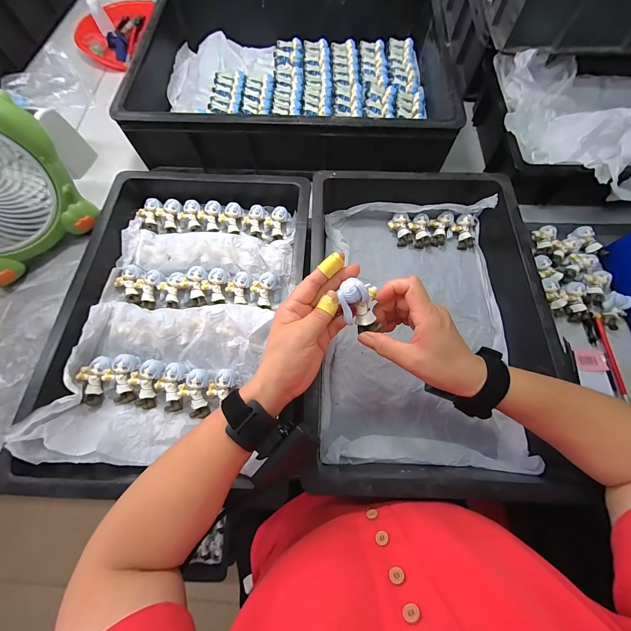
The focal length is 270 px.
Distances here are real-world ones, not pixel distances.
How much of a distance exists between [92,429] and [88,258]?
0.763 ft

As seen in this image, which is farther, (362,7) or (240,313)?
(362,7)

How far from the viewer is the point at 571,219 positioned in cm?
50.9

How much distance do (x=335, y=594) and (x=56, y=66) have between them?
3.491ft

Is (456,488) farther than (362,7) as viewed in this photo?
No

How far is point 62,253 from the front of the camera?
1.701 ft

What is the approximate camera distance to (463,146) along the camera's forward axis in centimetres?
58.2

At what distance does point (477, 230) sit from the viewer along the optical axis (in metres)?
0.473

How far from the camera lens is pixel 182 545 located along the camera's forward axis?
230 millimetres

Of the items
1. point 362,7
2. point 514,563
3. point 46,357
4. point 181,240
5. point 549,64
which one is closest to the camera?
point 514,563

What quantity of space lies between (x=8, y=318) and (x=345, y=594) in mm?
638

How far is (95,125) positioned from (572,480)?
1028 mm

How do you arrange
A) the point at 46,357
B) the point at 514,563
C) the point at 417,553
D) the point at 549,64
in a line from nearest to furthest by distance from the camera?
1. the point at 514,563
2. the point at 417,553
3. the point at 46,357
4. the point at 549,64

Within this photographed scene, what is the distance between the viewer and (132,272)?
41.2cm

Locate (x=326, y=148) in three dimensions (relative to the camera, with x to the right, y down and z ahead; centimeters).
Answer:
(2.0, -29.9, 48.8)

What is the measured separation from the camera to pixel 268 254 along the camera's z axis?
423 millimetres

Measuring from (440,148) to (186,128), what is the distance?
0.438 meters

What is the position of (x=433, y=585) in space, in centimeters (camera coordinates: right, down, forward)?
(8.7, 19.8, 20.0)

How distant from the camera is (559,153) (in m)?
0.479

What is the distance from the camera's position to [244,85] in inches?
22.41

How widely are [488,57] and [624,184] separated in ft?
1.115

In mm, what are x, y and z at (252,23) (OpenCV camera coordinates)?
(-140, -647, 602)
